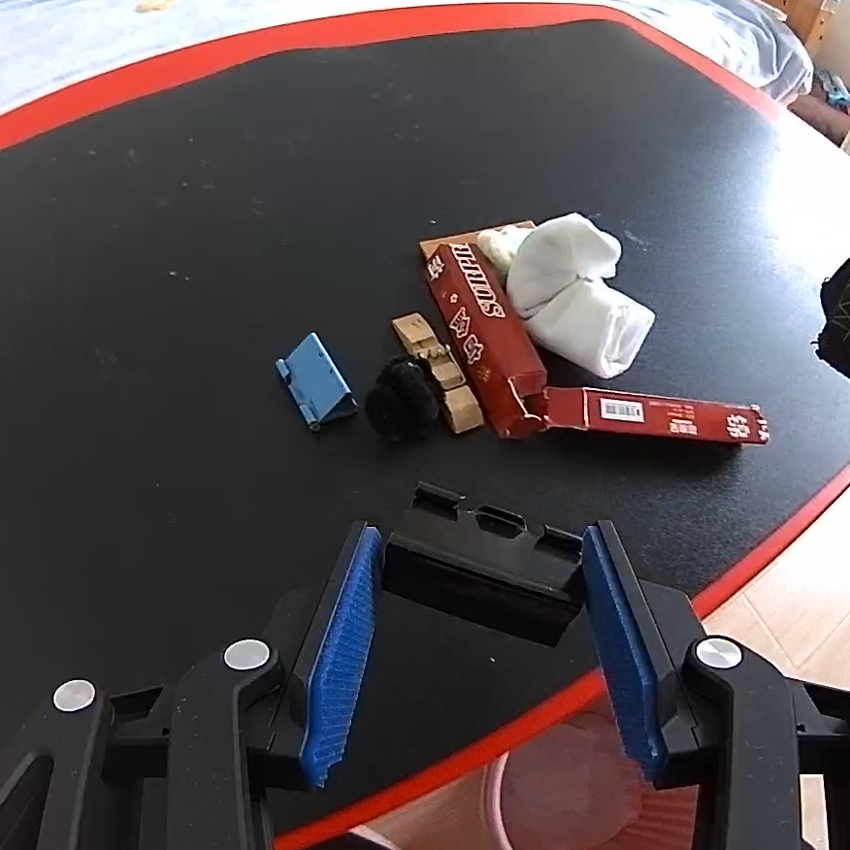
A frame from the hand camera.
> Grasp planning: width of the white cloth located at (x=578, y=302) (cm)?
Approximately 6.4cm
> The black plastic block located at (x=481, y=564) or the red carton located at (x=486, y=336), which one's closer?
The black plastic block
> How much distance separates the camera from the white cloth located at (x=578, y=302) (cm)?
Approximately 22.7cm
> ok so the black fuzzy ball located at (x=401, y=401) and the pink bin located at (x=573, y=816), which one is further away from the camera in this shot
The pink bin
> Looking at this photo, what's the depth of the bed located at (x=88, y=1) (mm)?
Approximately 641mm
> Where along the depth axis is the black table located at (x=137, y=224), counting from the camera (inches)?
Approximately 10.3in
